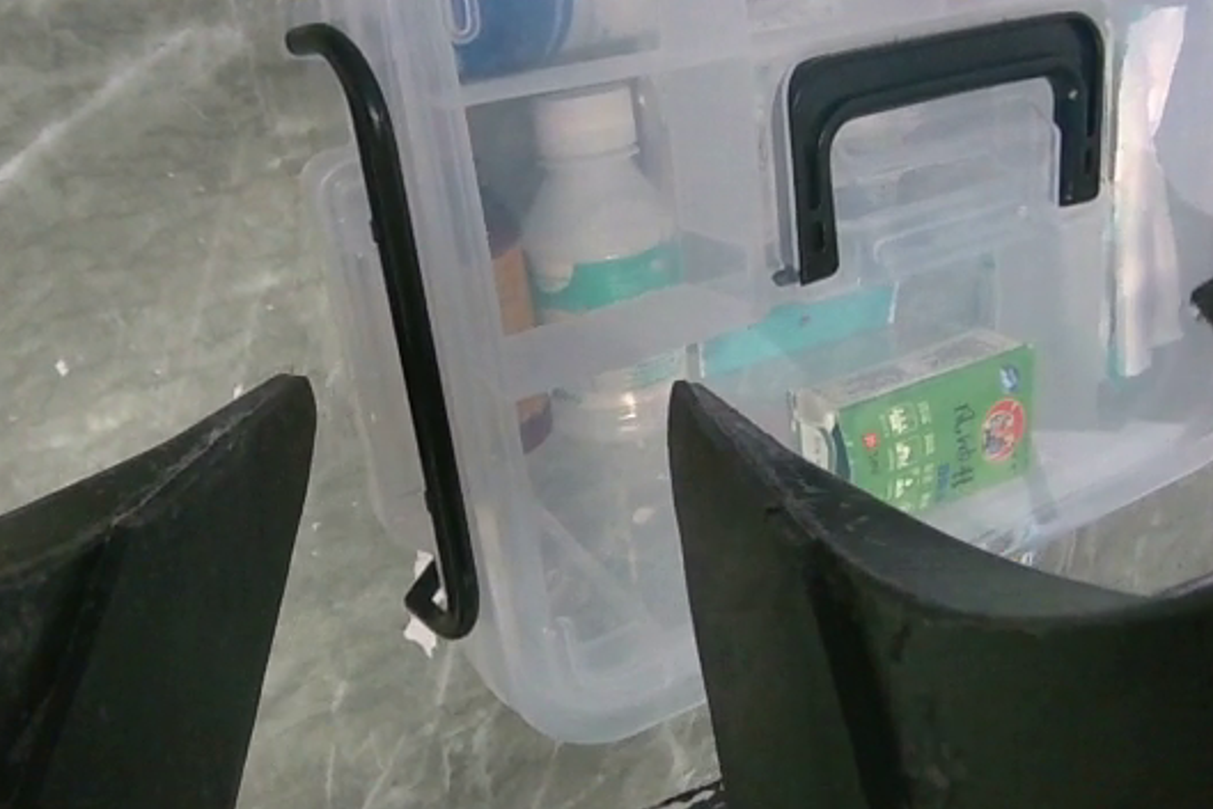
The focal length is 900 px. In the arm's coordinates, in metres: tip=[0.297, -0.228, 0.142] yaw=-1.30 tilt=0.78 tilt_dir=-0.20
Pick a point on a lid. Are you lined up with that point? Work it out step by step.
Lid: at (922, 17)
Going straight down, the gripper lands at: (520, 396)
Gap right in the image ~ 0.076 m
Gap up in the image ~ 0.065 m
Image right, in the arm's axes = (cos(yaw), sin(yaw)) = (cos(-1.30), sin(-1.30)) = (0.267, -0.964)
Image up, in the arm's axes = (-sin(yaw), cos(yaw)) = (0.964, 0.267)
Move = gap right * image right + gap up * image up = 0.076 * (0.267, -0.964) + 0.065 * (0.964, 0.267) = (0.083, -0.056) m
Goal = tip + move = (0.297, -0.228) + (0.083, -0.056) = (0.380, -0.284) m
Length of the move = sqrt(0.083**2 + (-0.056)**2) = 0.100 m
Lined up (within 0.02 m)? 0.100 >= 0.02, so no
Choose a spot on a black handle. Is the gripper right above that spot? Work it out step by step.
Black handle: at (835, 90)
Going straight down, the gripper lands at: (520, 396)
Gap right in the image ~ 0.056 m
Gap up in the image ~ 0.052 m
Image right, in the arm's axes = (cos(yaw), sin(yaw)) = (cos(-1.30), sin(-1.30)) = (0.267, -0.964)
Image up, in the arm's axes = (-sin(yaw), cos(yaw)) = (0.964, 0.267)
Move = gap right * image right + gap up * image up = 0.056 * (0.267, -0.964) + 0.052 * (0.964, 0.267) = (0.065, -0.040) m
Goal = tip + move = (0.297, -0.228) + (0.065, -0.040) = (0.362, -0.268) m
Length of the move = sqrt(0.065**2 + (-0.040)**2) = 0.076 m
Lined up (within 0.02 m)? 0.076 >= 0.02, so no
